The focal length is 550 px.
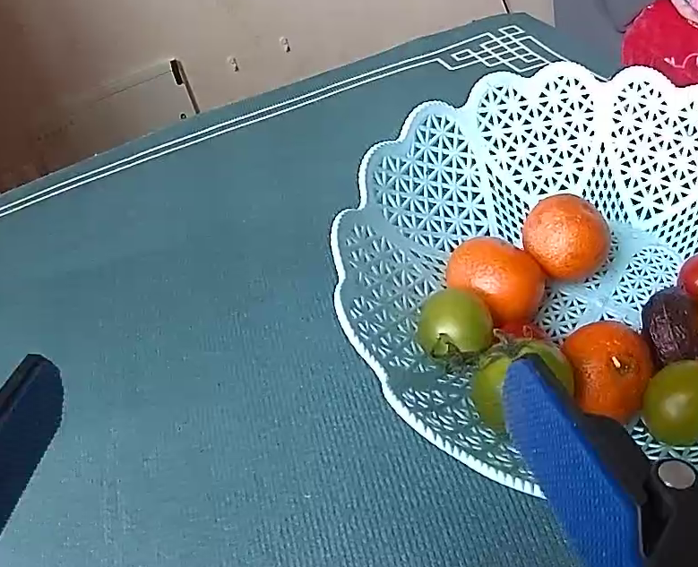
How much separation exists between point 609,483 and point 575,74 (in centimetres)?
23.7

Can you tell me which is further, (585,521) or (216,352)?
(216,352)

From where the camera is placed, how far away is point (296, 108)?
1.329ft

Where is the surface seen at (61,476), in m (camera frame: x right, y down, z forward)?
(-0.127, 0.093, 0.217)

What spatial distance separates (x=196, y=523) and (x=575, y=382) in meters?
0.15

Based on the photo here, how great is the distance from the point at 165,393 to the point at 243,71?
1.23m

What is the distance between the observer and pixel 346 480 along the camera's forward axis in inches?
8.05

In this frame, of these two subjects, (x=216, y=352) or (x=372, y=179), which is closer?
(x=372, y=179)

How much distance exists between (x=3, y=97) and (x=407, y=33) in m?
1.09

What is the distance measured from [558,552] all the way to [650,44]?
1412mm

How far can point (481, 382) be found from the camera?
0.572 ft

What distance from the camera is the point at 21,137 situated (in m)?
1.20

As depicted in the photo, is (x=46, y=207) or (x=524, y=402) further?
(x=46, y=207)

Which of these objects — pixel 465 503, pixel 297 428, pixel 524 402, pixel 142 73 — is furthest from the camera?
pixel 142 73

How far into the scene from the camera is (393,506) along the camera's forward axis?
19.5cm

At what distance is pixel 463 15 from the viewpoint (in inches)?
56.00

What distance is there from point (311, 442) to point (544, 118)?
19.4cm

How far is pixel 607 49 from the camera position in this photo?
1364mm

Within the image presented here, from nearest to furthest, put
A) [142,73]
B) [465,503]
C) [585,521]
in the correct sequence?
1. [585,521]
2. [465,503]
3. [142,73]

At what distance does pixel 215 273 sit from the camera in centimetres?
29.5

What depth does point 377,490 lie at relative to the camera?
20.0cm

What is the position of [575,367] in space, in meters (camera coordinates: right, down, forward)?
(0.079, 0.031, 0.180)

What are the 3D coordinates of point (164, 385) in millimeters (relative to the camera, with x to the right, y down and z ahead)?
(-86, 50, 248)
